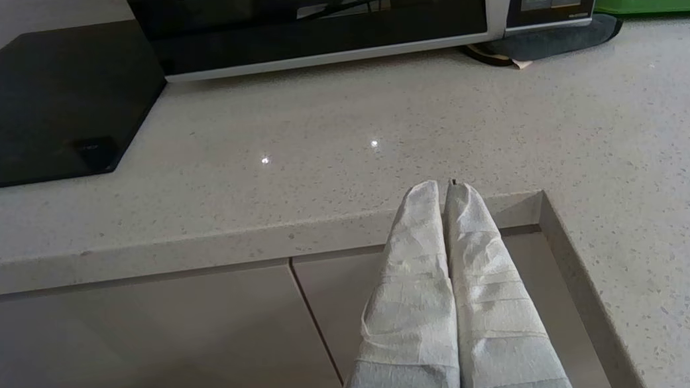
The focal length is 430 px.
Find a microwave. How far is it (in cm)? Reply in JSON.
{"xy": [227, 26], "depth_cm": 43.9}
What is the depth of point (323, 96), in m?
0.48
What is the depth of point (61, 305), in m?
0.35
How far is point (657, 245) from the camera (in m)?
0.29
